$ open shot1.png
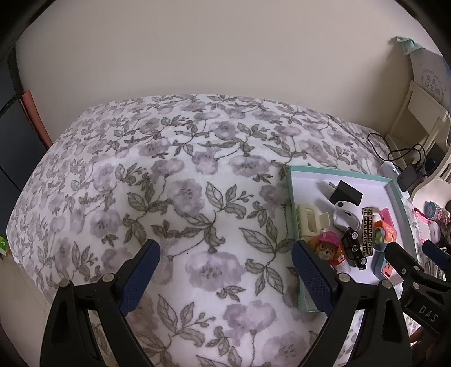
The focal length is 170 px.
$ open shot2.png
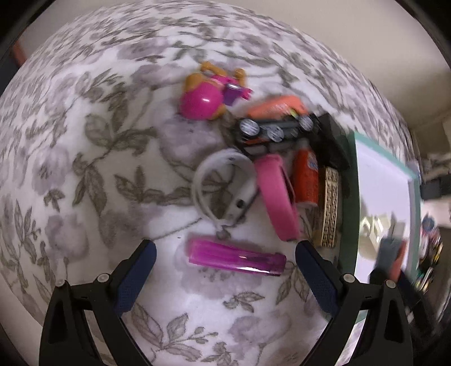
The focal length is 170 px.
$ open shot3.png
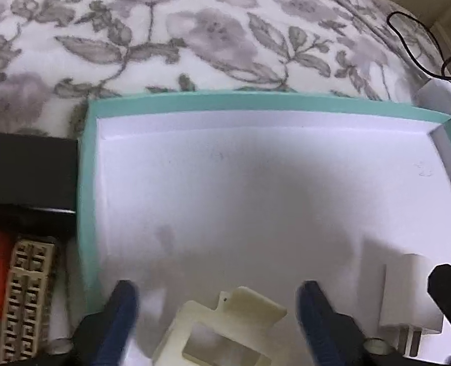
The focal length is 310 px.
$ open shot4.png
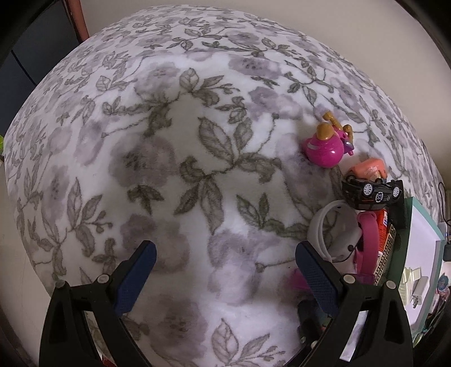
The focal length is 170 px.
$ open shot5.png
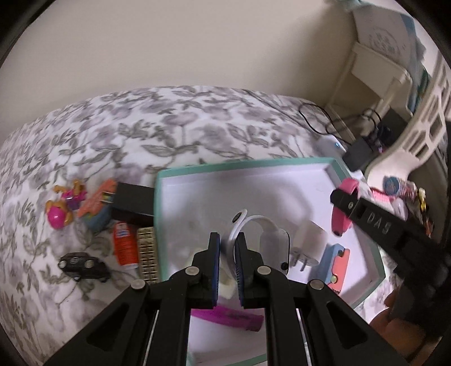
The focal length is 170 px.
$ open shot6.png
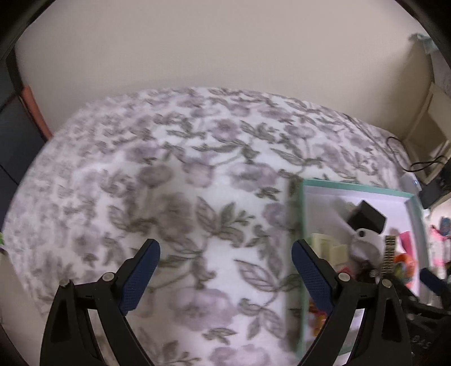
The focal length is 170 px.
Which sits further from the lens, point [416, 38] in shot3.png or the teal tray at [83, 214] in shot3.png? Point [416, 38] in shot3.png sits farther back.
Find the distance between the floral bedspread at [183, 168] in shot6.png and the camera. 26 cm.
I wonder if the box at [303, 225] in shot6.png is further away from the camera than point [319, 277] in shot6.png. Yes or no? yes
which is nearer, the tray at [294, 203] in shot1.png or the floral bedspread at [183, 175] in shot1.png Going with the tray.
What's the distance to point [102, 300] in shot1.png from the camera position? About 5 cm.
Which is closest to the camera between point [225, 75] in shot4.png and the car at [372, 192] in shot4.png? That's the car at [372, 192] in shot4.png.
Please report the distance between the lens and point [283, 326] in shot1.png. Around 16 cm.
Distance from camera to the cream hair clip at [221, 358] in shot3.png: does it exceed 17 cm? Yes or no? no
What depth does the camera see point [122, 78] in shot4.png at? That's 17 cm.
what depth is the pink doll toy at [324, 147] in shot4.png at Roughly 13 cm from the viewpoint.
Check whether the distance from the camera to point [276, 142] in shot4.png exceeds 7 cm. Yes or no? yes
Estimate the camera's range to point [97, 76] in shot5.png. About 29 cm from the camera.
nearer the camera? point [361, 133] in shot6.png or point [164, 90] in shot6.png That's point [361, 133] in shot6.png.
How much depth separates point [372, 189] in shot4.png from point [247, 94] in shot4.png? I'd say 7 cm.
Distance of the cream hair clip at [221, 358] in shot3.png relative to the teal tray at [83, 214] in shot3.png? It comes to 8 cm.
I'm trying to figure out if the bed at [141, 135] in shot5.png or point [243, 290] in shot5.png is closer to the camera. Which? It looks like point [243, 290] in shot5.png is nearer.
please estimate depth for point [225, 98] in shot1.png I'd estimate 47 cm.
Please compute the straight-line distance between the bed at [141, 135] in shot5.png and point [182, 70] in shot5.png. I get 23 cm.
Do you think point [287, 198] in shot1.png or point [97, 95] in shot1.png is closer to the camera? Point [287, 198] in shot1.png is closest.
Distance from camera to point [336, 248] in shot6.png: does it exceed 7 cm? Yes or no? yes
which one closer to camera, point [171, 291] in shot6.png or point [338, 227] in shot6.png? Point [171, 291] in shot6.png, by the look of it.
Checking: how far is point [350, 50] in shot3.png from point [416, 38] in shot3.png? I get 19 cm.
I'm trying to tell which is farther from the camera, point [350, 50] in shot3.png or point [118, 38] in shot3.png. Point [350, 50] in shot3.png is farther.
